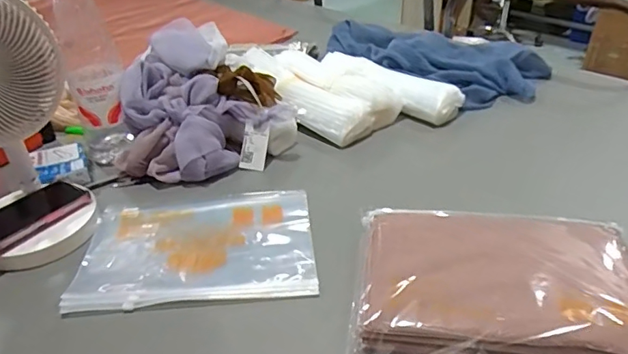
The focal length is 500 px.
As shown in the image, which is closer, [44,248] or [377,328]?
[377,328]

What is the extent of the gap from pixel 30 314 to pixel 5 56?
0.304m

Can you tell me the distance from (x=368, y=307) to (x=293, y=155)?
391mm

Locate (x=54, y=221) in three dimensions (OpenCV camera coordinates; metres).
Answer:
(-0.348, 0.060, 0.656)

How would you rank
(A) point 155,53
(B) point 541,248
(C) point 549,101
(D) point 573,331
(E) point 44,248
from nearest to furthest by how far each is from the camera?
(D) point 573,331 < (B) point 541,248 < (E) point 44,248 < (A) point 155,53 < (C) point 549,101

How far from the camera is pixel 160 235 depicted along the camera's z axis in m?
0.672

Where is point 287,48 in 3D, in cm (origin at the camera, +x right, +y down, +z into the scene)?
(-5.9, -27.3, 109.6)

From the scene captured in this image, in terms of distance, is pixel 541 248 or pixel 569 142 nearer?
pixel 541 248

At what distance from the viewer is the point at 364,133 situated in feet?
2.879

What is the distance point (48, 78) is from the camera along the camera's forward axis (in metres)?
0.621

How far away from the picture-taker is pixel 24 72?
599 mm

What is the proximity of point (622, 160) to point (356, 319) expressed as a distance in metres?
0.575

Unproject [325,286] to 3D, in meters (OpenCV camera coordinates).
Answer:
(0.013, 0.128, 0.582)

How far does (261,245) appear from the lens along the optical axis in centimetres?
65.1

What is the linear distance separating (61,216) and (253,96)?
34.5 centimetres

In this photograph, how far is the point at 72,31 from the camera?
29.94 inches

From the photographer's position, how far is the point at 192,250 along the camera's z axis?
2.098ft

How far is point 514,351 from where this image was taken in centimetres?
47.0

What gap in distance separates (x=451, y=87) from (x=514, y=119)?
133mm

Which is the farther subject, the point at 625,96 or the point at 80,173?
the point at 625,96

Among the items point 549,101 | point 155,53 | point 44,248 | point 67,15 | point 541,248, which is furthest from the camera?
point 549,101

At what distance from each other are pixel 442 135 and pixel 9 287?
2.293 ft

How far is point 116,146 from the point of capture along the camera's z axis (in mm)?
863
